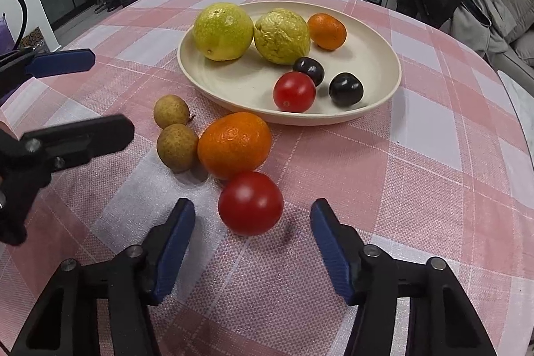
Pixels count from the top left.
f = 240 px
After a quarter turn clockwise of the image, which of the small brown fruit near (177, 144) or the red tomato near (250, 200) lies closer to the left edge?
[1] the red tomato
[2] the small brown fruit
[1]
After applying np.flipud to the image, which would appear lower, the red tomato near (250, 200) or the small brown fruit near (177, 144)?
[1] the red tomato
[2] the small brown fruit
[2]
